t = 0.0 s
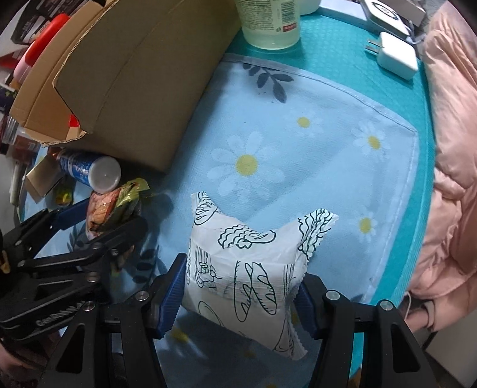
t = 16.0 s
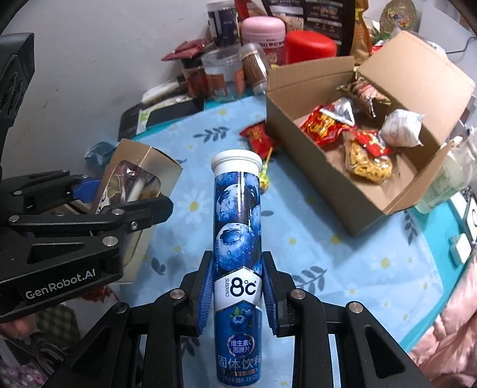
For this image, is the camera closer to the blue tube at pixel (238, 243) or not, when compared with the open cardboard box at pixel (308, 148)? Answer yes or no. Yes
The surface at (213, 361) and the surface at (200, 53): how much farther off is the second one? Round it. 17cm
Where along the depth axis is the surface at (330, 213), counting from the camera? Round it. 25cm
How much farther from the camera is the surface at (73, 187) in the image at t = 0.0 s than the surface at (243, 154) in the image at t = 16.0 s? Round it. 7cm
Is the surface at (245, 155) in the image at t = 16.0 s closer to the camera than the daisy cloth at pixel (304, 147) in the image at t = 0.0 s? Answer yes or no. Yes
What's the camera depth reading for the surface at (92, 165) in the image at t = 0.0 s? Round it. 10cm
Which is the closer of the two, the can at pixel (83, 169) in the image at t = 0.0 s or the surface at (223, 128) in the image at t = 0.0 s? The can at pixel (83, 169) in the image at t = 0.0 s
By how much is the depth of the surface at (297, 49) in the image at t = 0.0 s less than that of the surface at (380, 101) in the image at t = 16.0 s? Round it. 10cm
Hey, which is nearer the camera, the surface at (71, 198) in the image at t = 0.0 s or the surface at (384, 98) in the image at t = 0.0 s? The surface at (384, 98) in the image at t = 0.0 s
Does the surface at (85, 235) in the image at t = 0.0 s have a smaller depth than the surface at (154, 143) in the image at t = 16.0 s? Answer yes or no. Yes
